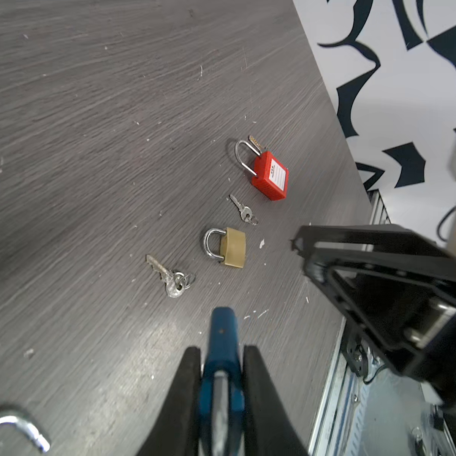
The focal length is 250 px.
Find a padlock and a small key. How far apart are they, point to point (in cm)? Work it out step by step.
Padlock: pixel (231, 255), depth ≈ 25.2 cm
Small key: pixel (247, 216), depth ≈ 28.7 cm
Difference across the image ≈ 4.1 cm
Depth difference = 28.7 - 25.2 = 3.5 cm
Straight-line distance = sqrt(difference across the image^2 + depth difference^2) = sqrt(4.1^2 + 3.5^2) = 5.4 cm
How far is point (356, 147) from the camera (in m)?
0.611
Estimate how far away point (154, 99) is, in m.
0.227
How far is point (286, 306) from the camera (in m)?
0.317
